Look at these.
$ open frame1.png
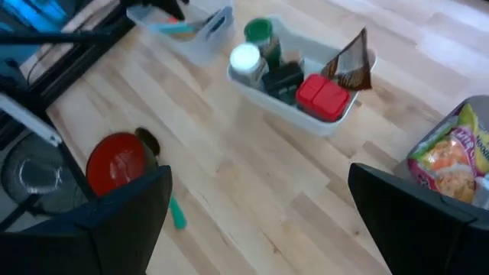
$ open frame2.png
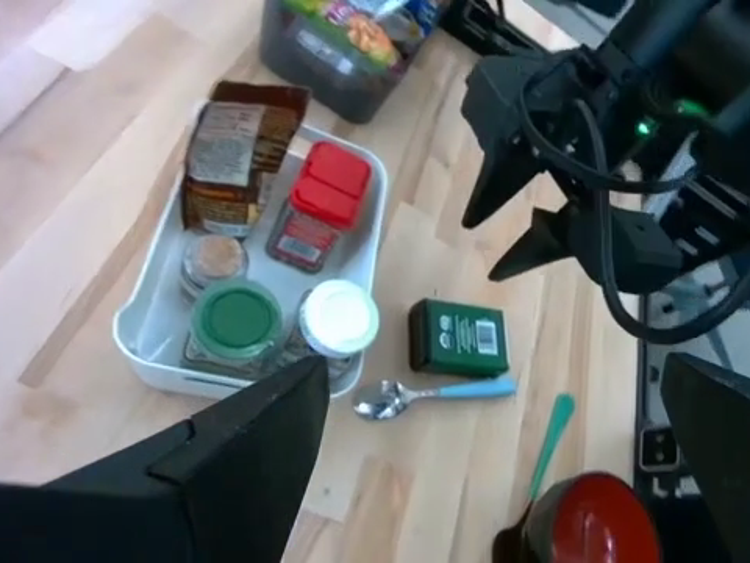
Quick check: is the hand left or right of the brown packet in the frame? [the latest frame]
Right
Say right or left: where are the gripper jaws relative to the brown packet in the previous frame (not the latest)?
Left
